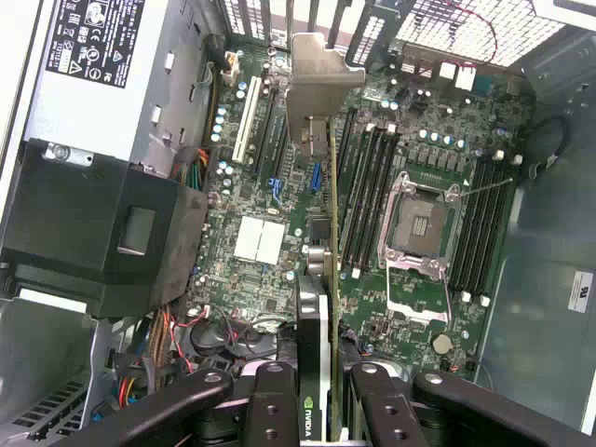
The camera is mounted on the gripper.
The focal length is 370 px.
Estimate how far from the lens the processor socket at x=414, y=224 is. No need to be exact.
39cm
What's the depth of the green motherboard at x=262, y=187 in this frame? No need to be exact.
39cm
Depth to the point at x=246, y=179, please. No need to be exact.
39cm
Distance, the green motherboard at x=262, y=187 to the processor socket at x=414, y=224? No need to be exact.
17cm
